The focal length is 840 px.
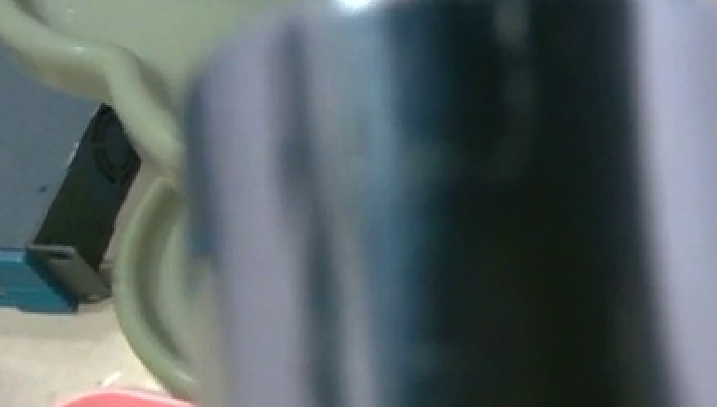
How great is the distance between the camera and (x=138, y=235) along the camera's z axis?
1.294ft

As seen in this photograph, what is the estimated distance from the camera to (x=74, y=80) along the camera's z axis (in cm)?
26.5

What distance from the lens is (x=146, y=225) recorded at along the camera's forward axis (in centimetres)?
39.8

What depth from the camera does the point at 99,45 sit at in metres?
0.262

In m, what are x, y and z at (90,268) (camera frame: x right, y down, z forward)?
(-0.107, 0.028, 0.370)

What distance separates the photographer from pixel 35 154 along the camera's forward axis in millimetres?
394

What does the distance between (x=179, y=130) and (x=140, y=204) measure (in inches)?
7.44

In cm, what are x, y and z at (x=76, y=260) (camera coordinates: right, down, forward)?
(-11.0, 2.4, 36.4)

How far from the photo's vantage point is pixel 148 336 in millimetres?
361

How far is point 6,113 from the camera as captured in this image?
1.362ft

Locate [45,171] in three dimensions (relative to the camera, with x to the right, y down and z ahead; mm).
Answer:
(-128, -12, 386)

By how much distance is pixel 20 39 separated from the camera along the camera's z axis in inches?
10.74

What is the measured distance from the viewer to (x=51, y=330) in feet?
1.276
